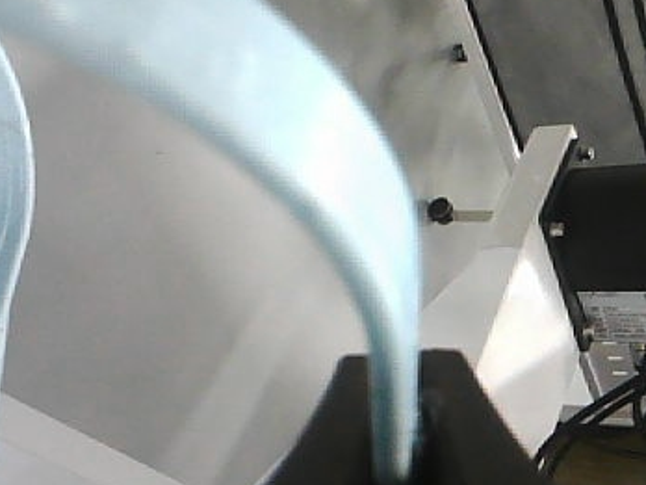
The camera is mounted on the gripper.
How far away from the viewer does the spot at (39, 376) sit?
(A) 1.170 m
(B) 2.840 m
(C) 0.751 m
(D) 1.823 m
(A)
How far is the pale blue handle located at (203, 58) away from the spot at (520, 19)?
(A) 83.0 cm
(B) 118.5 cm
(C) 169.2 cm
(B)
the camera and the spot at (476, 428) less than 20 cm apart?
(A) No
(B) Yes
(B)
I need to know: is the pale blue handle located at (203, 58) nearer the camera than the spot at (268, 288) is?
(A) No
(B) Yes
(B)
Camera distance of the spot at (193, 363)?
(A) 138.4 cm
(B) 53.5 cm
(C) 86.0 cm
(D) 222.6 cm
(A)
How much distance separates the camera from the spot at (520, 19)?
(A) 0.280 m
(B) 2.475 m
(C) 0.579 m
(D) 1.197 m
(D)
